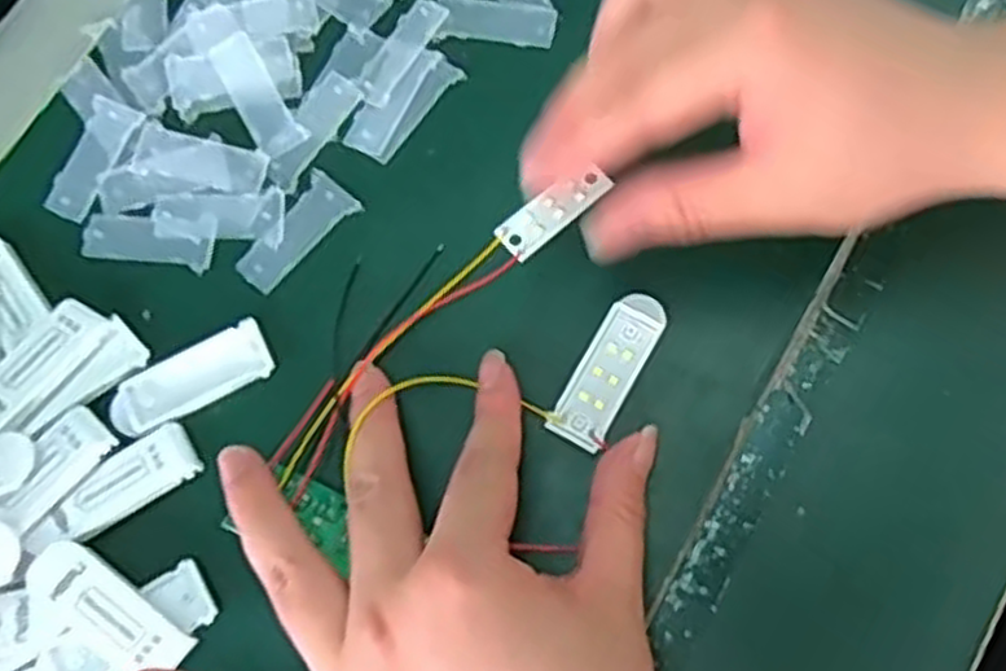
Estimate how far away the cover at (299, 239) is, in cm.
34.8
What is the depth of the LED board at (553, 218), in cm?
35.0
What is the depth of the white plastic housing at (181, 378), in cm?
33.3
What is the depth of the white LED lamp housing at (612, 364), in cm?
33.1
